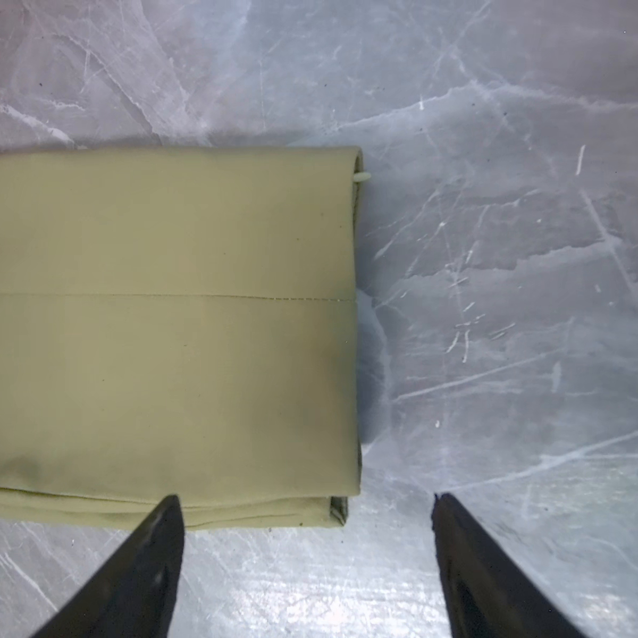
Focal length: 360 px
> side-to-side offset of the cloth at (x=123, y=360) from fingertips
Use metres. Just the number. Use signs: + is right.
-0.101
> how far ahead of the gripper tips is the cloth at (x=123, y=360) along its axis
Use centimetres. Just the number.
9.7
